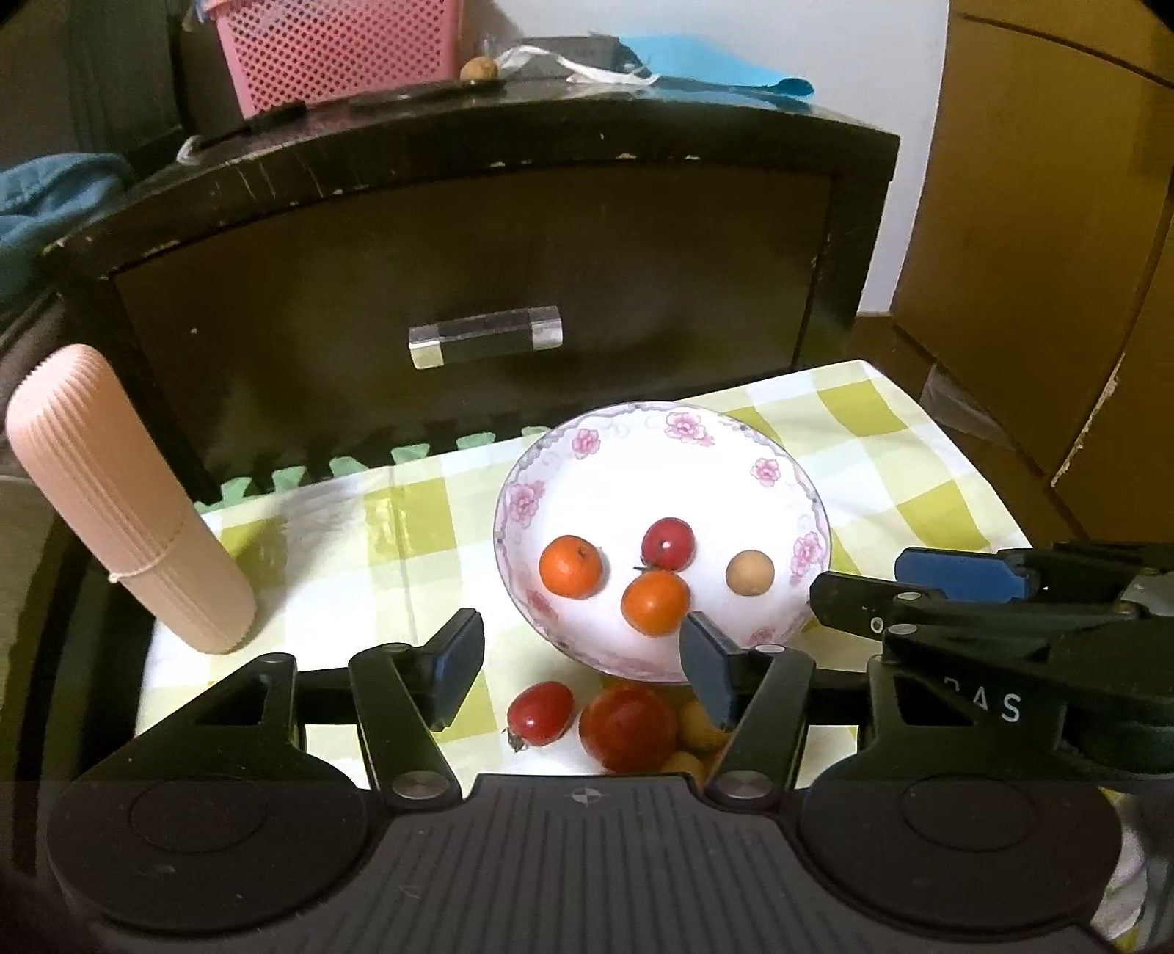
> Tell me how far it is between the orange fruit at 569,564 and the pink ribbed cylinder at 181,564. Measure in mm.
190 mm
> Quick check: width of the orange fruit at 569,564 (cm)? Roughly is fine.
3 cm
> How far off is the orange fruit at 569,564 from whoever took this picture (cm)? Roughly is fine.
26 cm
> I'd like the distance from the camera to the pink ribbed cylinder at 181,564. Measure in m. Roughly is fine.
0.20 m
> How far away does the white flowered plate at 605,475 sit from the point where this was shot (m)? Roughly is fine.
0.33 m
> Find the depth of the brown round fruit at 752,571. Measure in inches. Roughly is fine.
11 in
